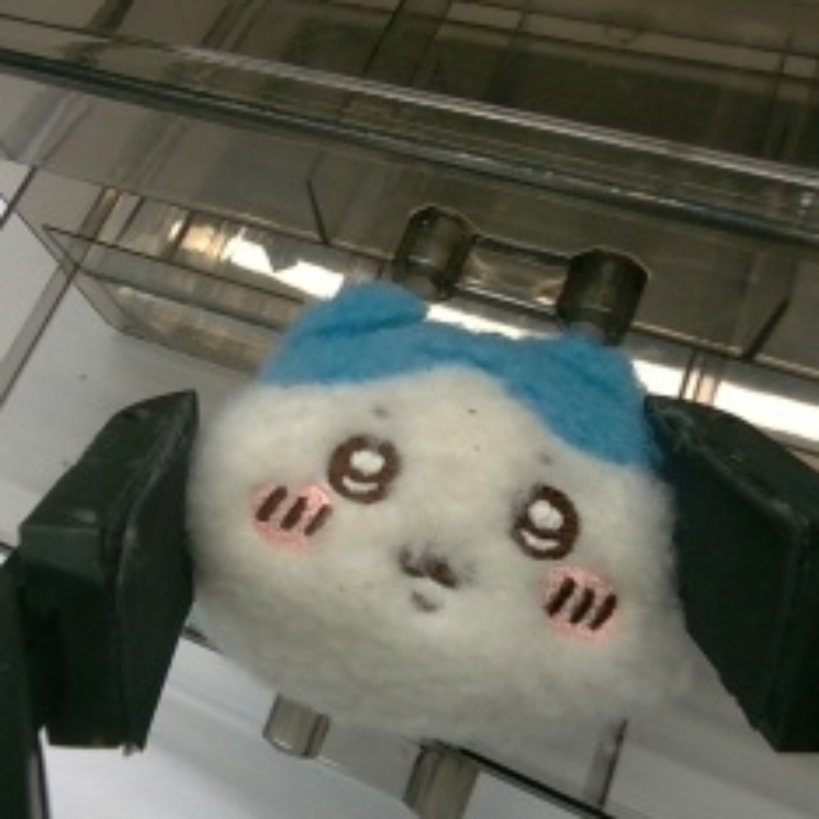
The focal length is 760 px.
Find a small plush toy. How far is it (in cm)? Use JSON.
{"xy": [435, 547], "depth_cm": 7.0}
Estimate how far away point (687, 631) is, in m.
0.078
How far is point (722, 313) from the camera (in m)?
0.109
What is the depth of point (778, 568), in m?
0.066
